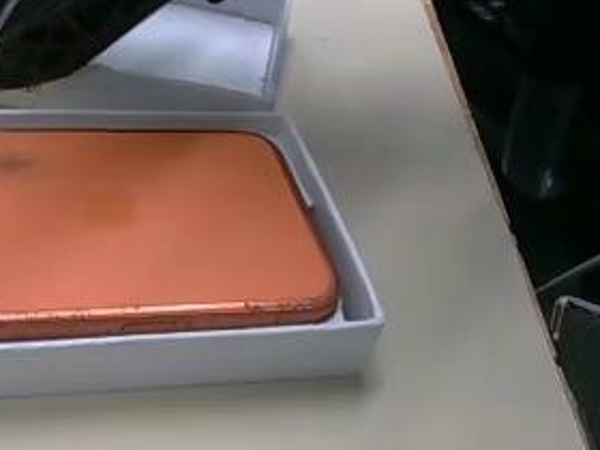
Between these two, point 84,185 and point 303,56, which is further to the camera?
point 303,56

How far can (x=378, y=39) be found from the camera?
0.38 m

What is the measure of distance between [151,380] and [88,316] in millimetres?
23

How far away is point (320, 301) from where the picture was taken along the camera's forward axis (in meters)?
0.22

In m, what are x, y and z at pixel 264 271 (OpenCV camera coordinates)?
(-0.010, 0.012, 0.223)

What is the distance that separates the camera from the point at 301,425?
0.692 feet

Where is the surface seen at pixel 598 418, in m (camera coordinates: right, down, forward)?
(0.033, 0.022, 0.099)

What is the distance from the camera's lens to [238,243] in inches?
9.00

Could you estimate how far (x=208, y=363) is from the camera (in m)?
0.21

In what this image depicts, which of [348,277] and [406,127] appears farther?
[406,127]

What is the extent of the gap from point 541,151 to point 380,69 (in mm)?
673

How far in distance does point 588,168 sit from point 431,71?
2.204ft

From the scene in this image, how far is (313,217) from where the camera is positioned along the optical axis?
9.88 inches

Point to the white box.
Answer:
[7,369]

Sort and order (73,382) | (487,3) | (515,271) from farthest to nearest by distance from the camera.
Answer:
(487,3), (515,271), (73,382)

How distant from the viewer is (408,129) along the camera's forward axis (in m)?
0.33

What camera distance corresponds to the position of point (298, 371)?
220 mm

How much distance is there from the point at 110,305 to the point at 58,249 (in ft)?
0.07
